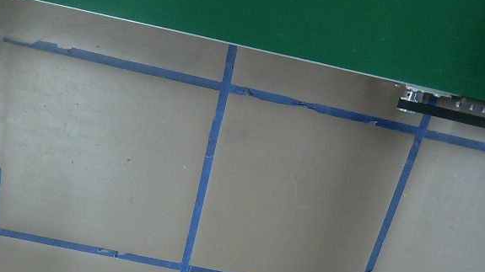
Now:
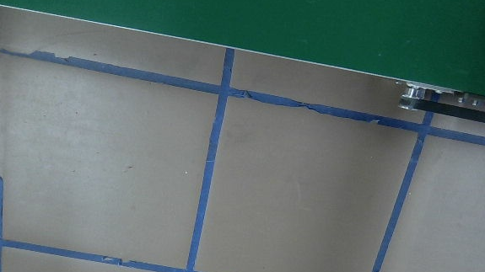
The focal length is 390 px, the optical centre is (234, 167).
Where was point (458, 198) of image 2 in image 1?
[452, 201]
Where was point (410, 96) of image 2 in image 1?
[408, 99]
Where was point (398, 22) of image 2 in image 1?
[400, 25]
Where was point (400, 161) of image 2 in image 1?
[396, 162]
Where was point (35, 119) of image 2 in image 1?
[36, 109]
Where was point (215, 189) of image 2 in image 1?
[213, 185]
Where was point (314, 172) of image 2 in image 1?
[311, 170]
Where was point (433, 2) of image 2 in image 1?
[434, 6]
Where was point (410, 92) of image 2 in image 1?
[408, 95]
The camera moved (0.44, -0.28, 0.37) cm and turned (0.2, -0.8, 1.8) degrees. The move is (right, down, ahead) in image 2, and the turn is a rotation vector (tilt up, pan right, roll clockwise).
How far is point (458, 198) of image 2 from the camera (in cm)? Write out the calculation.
Match in image 1: (452, 201)
Lens distortion: small
With the camera's turn undone = (452, 201) rotated by (-0.2, 0.8, -1.8) degrees = (460, 196)
Disparity in x = 460 - 458 = 2 px, too small to triangulate
Estimated depth ≈ 47.6 cm
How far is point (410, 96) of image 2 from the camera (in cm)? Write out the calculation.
Match in image 1: (408, 99)
Lens distortion: small
With the camera's turn undone = (408, 99) rotated by (-0.2, 0.8, -1.8) degrees = (412, 94)
Disparity in x = 412 - 410 = 2 px, too small to triangulate
Estimated depth ≈ 39.5 cm
